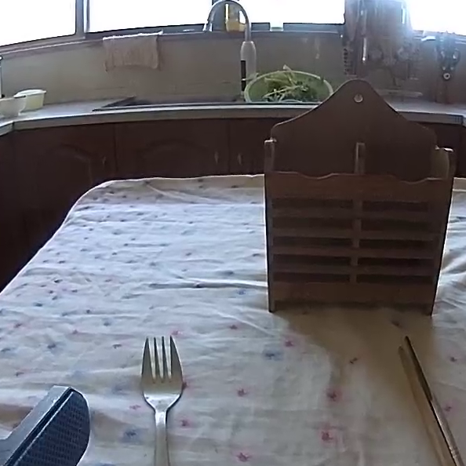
Input: Planning a pinch grasp on the wooden holder at x=358, y=181: how wide is it?
[1] 63 cm
[2] 39 cm
[3] 14 cm
[4] 24 cm
Output: [3] 14 cm
Input: camera to the fork at x=162, y=369 distance pls
[1] 70 cm
[2] 32 cm
[3] 47 cm
Output: [2] 32 cm
Input: Of the wooden holder at x=358, y=181 and the wooden chopstick at x=436, y=428, which sits deeper in the scene?
[1] the wooden chopstick
[2] the wooden holder
Output: [2] the wooden holder
Input: Compute the norm of the vector from the fork at x=162, y=369 to the wooden holder at x=358, y=181.
[1] 6 cm
[2] 20 cm
[3] 9 cm
[4] 13 cm
Output: [2] 20 cm
